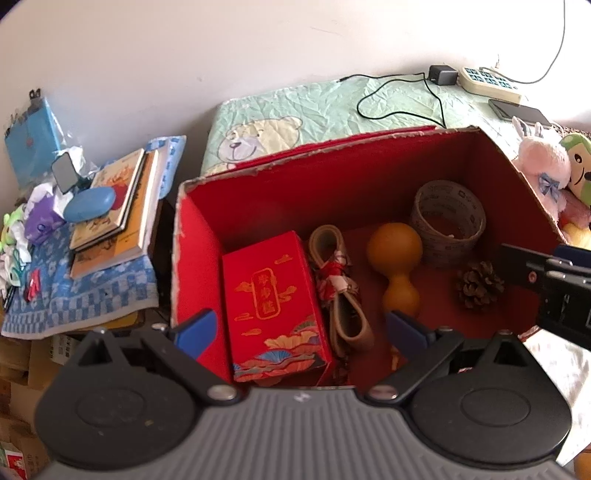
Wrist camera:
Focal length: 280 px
- Is the small red gift box at (274, 302) more than 54cm from where the picture was taken?
[1] No
[2] Yes
- 1
- What's the camera's distance to the spot at pixel (426, 426)?
[1] 6.7cm
[2] 4.5cm
- 2
- Which of the spot at pixel (242, 246) and the spot at pixel (254, 91) is at the front, depth-wise?
[1] the spot at pixel (254, 91)
[2] the spot at pixel (242, 246)
- 2
- Please determine whether the spot at pixel (307, 234) is closer to the camera than the spot at pixel (161, 237).
[1] Yes
[2] No
- 1
- Let me know the depth of the spot at pixel (124, 233).
[1] 19.3cm
[2] 4.8cm
[3] 9.7cm
[4] 38.6cm
- 4
- Compute the depth of the spot at pixel (327, 225) in camera coordinates.
[1] 16.7cm
[2] 9.3cm
[3] 29.9cm
[4] 53.6cm
- 3
- How far apart are the small red gift box at (274, 302) and the spot at pixel (254, 91) in real space, point to point?
[1] 52.9cm
[2] 30.9cm
- 1
